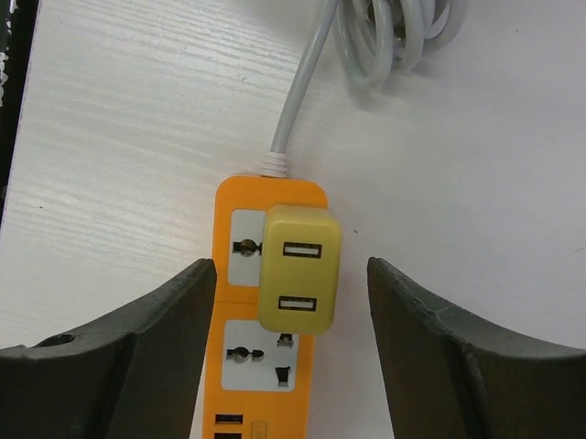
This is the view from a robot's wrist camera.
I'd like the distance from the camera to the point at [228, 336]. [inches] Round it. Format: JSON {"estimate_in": 7}
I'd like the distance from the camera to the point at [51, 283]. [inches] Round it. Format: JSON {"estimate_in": 8}
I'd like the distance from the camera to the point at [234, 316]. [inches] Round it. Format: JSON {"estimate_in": 7}
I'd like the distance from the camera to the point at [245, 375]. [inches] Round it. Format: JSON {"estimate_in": 7}
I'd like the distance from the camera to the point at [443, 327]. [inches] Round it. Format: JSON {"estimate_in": 3}
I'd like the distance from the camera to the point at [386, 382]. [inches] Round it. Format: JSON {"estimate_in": 5}
